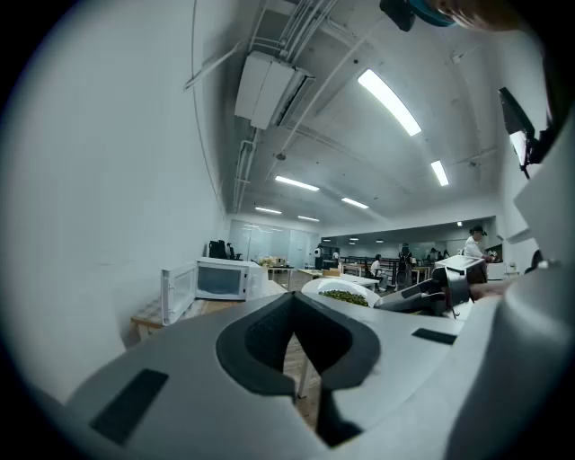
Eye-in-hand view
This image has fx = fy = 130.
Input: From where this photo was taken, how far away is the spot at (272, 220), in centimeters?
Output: 564.3 cm.
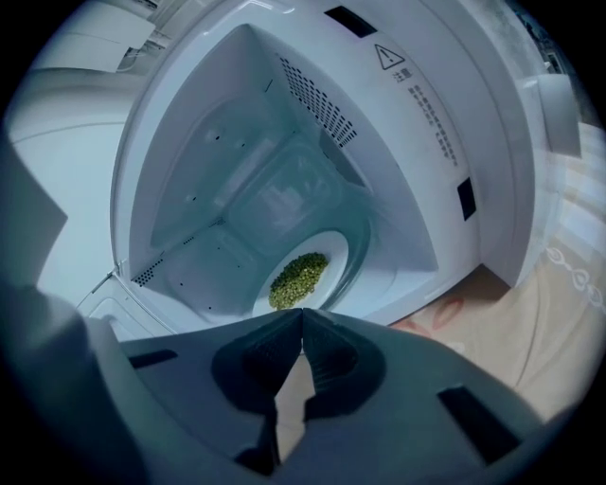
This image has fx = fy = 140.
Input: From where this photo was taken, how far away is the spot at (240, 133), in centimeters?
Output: 16.1 cm.
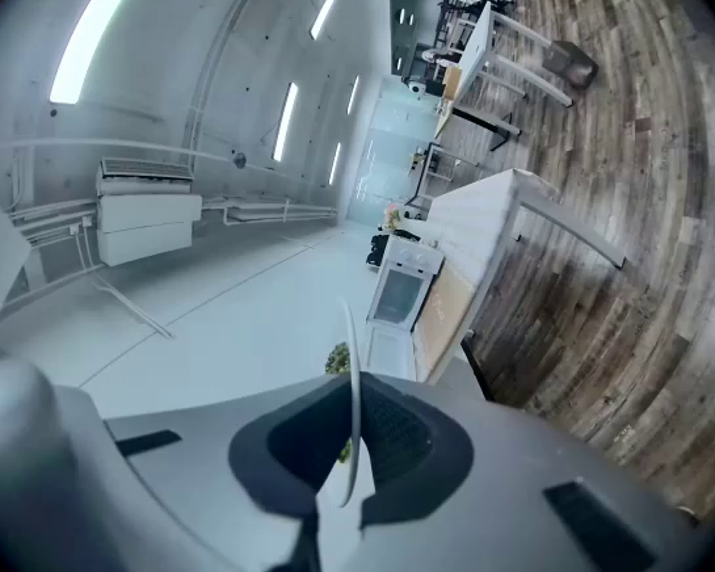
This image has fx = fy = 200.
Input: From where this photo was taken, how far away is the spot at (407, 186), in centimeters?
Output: 499.8 cm.
